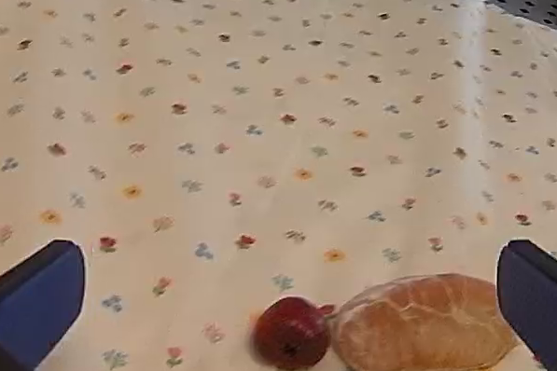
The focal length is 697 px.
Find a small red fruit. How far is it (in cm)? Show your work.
Location: (293, 331)
Endpoints: (252, 328), (327, 338)
Size in the image = √((327 - 252)² + (338 - 328)²) = 76 px
Real size ≈ 2.5 cm
Depth = focal length · real size / size in the image = 697 · 2.5 / 76 = 22.9 cm
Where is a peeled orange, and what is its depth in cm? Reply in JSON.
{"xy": [424, 336], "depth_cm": 23.1}
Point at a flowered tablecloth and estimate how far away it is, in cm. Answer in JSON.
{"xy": [228, 115], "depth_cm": 33.7}
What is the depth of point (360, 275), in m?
0.267
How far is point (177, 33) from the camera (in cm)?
38.7
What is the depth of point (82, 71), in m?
0.332
